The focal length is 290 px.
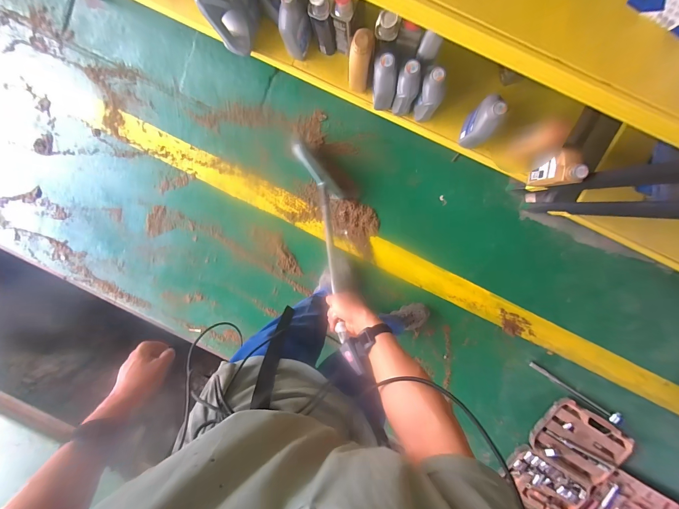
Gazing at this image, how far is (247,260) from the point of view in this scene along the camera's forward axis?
1.335 m

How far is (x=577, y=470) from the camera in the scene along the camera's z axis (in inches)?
52.41

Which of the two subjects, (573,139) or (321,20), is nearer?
(321,20)

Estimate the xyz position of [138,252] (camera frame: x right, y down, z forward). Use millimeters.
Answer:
(-945, -8, 1357)

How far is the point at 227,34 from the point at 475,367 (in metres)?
1.600

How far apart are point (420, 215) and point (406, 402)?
100.1 cm

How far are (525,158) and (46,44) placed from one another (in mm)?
1926

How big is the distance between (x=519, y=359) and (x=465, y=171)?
88.2 centimetres

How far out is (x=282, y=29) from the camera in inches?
32.54

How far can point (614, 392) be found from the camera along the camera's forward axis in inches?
53.12

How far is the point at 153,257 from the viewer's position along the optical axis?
1339mm

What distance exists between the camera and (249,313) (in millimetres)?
1380

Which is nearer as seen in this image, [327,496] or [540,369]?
[327,496]

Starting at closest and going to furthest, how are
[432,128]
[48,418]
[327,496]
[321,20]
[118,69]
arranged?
[327,496]
[321,20]
[432,128]
[118,69]
[48,418]

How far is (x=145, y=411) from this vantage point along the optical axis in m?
0.494

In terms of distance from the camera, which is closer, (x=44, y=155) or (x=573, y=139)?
(x=573, y=139)

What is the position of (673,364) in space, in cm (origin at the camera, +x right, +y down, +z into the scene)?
(147.6, 48.8, 127.5)

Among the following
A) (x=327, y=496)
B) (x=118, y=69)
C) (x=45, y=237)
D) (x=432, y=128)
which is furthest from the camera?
(x=45, y=237)

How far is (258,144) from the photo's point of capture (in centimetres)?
123.9

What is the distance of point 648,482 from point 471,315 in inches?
47.97

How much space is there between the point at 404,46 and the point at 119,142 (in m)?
1.243

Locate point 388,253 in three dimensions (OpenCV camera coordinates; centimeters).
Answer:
(22.0, -0.6, 129.9)

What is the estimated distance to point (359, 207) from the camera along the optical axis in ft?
4.133
